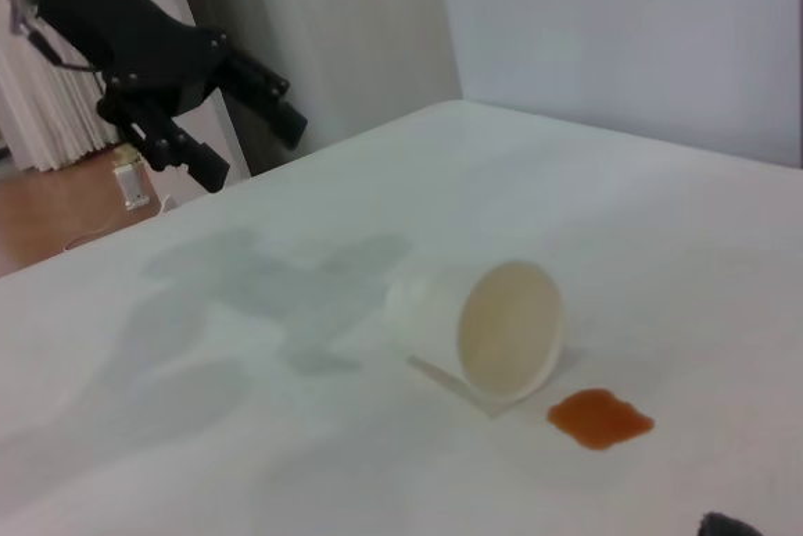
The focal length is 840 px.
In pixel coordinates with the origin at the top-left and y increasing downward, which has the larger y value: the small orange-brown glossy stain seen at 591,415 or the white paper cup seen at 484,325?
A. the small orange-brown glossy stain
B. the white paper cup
A
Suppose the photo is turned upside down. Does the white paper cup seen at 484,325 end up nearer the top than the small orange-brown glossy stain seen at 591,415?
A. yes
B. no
B
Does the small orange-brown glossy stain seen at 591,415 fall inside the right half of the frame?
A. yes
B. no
A
